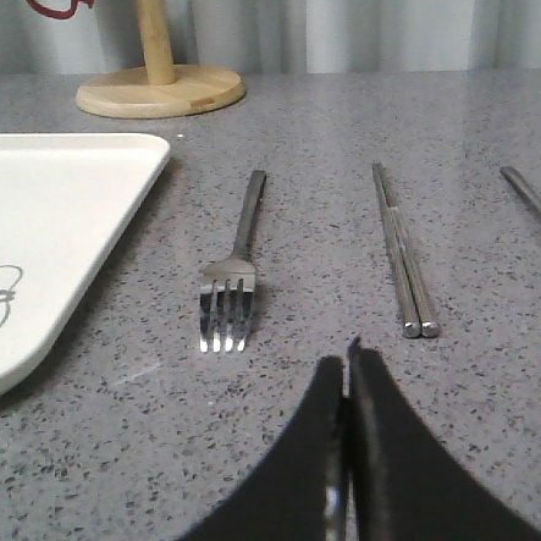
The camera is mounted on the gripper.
Question: Project the fingertip-to-fork vector onto the approach axis: how long is it, in inches?
Answer: 6 in.

Question: Align with the fork: left or right?
Answer: Left.

Question: The plate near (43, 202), left or right of the fingertips, and how much, in inches?
Answer: Left: 7 in.

Question: Measured only along the gripper's pointing direction, how far away from the fingertips is the thin spoon handle near (512, 175), in inches?
Answer: 11 in.

Question: How far must I push the gripper forward so the fingertips line up with the plate, in inches?
Answer: 10 in.

Question: If the gripper were to line up with the thin spoon handle near (512, 175), would it shift left or right?
Answer: Right.

